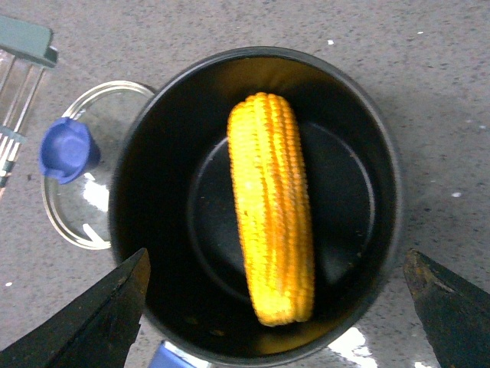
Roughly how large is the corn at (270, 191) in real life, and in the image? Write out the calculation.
True size ≈ 15.0 cm
Opposite edges: (258, 93), (286, 322)
Apparent size = √((286 − 258)² + (322 − 93)²) = 231 px
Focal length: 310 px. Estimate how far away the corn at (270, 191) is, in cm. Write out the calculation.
Distance = focal length × true size / apparent size = 310 × 15.0 / 231 = 20.1 cm
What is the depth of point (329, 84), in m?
0.164
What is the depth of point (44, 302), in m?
0.320
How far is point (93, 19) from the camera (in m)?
0.362
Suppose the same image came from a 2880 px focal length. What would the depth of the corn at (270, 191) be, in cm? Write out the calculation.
Distance = focal length × true size / apparent size = 2880 × 15.0 / 231 = 187.0 cm
